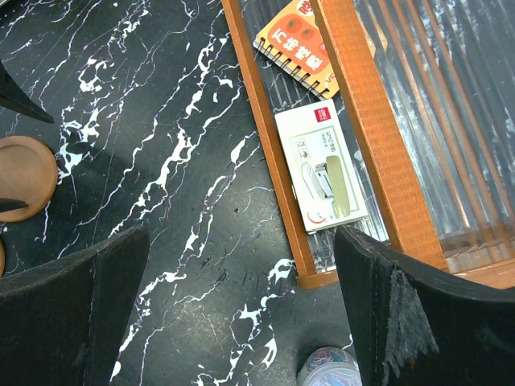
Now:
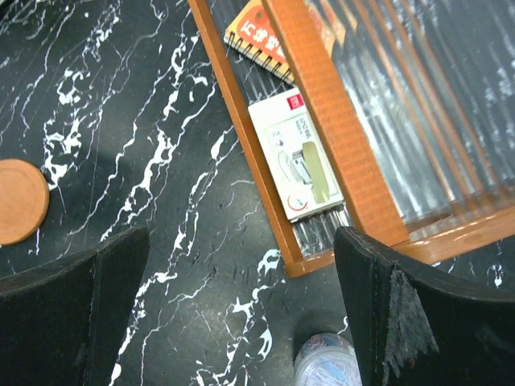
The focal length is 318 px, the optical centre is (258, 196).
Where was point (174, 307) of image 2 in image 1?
[180, 308]
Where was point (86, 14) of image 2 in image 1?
[115, 4]
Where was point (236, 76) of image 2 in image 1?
[262, 82]
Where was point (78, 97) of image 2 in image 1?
[100, 86]
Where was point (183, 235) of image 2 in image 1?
[196, 236]
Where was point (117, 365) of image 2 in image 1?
[117, 363]
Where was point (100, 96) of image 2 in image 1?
[123, 87]
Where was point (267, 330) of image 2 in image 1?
[273, 340]
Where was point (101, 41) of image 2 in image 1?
[128, 32]
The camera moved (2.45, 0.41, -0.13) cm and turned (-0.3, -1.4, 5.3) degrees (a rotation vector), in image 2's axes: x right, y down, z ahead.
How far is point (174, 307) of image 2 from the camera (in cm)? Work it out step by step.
In image 1: (180, 308)
Lens distortion: small
With the camera's turn undone = (180, 308) rotated by (0.3, 1.4, -5.3) degrees = (199, 312)
Disparity in x = 199 − 174 = 25 px
Pixels from centre = 199 − 258 = -59 px
Depth = (focal length × move right − pixels from centre × move ahead) ÷ disparity = (318 × 2.45 − (-59) × (-0.13)) ÷ 25 = (779.1 − 7.67) ÷ 25 = 771.43 ÷ 25 = 30.9 cm
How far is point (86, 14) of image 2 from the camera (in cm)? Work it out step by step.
In image 1: (115, 4)
Lens distortion: small
With the camera's turn undone = (115, 4) rotated by (0.3, 1.4, -5.3) degrees = (107, 17)
Disparity in x = 107 − 86 = 21 px
Pixels from centre = 107 − 258 = -151 px
Depth = (focal length × move right − pixels from centre × move ahead) ÷ disparity = (318 × 2.45 − (-151) × (-0.13)) ÷ 21 = (779.1 − 19.63) ÷ 21 = 759.47 ÷ 21 = 36.2 cm
